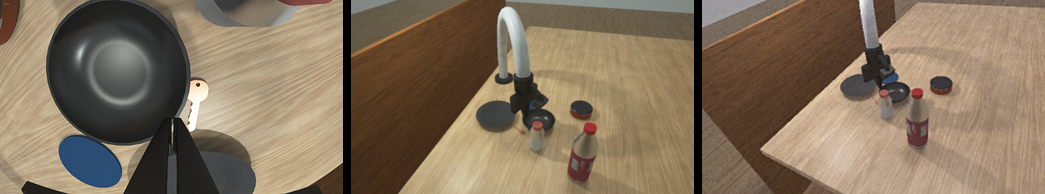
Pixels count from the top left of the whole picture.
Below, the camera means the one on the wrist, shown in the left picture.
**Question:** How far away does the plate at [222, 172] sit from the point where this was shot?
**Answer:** About 19.2 cm

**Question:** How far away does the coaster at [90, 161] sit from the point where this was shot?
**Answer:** About 19.1 cm

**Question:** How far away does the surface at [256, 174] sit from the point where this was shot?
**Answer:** About 19.9 cm

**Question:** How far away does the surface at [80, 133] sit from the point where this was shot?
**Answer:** About 17.9 cm

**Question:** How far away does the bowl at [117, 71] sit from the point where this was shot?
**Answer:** About 14.7 cm

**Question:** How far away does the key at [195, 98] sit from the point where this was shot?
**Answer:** About 15.6 cm

